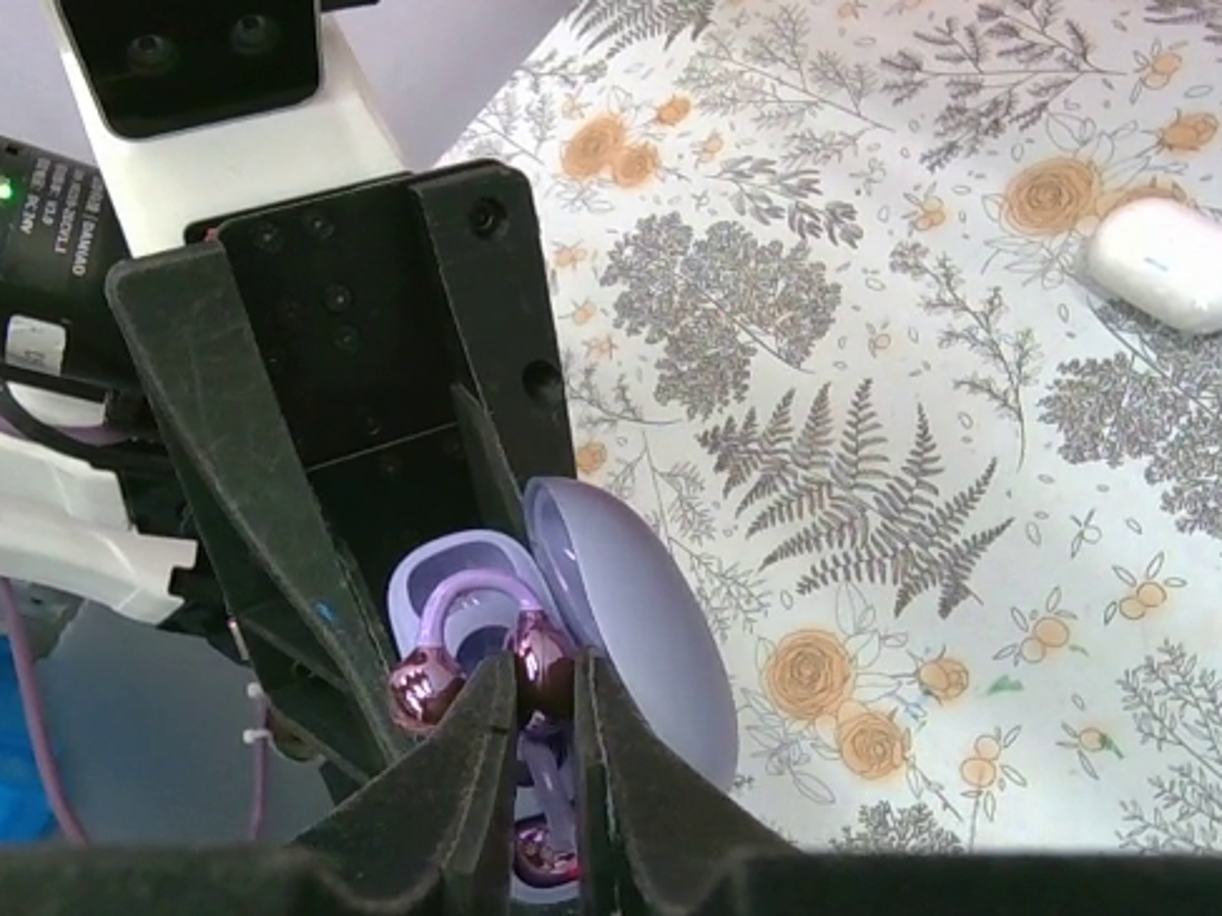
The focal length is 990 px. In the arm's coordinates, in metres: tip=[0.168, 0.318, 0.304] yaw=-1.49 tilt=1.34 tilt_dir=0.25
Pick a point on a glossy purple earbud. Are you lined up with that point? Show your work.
Glossy purple earbud: at (427, 688)
Where the gripper would land if lowered vertically: (982, 860)
Offset right in the picture ≈ -0.013 m
Offset up in the picture ≈ -0.003 m
Picture right, in the arm's axes = (cos(yaw), sin(yaw)) = (cos(-1.49), sin(-1.49)) = (0.081, -0.997)
Picture up, in the arm's axes = (-sin(yaw), cos(yaw)) = (0.997, 0.081)
Move = offset right · picture right + offset up · picture up = -0.013 · (0.081, -0.997) + (-0.003) · (0.997, 0.081) = (-0.004, 0.013) m
Goal = tip + move = (0.168, 0.318) + (-0.004, 0.013) = (0.164, 0.331) m
Length of the move = √((-0.004)² + 0.013²) = 0.014 m
Lined up (within 0.02 m)? 0.014 < 0.02, so yes
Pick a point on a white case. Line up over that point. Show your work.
White case: at (1178, 264)
Where the gripper would land if lowered vertically: (982, 860)
Offset right in the picture ≈ 0.111 m
Offset up in the picture ≈ 0.209 m
Picture right, in the arm's axes = (cos(yaw), sin(yaw)) = (cos(-1.49), sin(-1.49)) = (0.081, -0.997)
Picture up, in the arm's axes = (-sin(yaw), cos(yaw)) = (0.997, 0.081)
Move = offset right · picture right + offset up · picture up = 0.111 · (0.081, -0.997) + 0.209 · (0.997, 0.081) = (0.217, -0.094) m
Goal = tip + move = (0.168, 0.318) + (0.217, -0.094) = (0.385, 0.224) m
Length of the move = √(0.217² + (-0.094)²) = 0.236 m
Lined up already (within 0.02 m)? 0.236 ≥ 0.02, so no
